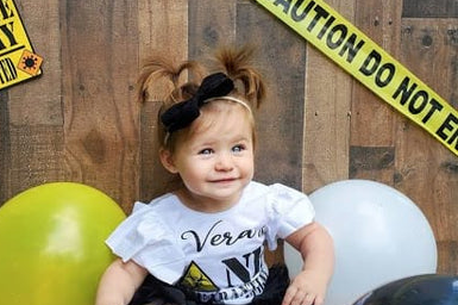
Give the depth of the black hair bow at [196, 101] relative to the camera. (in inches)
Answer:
about 52.3 in
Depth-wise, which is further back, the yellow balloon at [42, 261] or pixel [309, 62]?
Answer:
pixel [309, 62]
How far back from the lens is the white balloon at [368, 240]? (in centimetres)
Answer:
about 142.4 cm
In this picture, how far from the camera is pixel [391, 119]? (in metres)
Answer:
about 1.620 m
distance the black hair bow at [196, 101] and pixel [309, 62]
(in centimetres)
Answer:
about 34.3 cm
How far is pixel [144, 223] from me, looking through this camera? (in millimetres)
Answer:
about 1393 mm
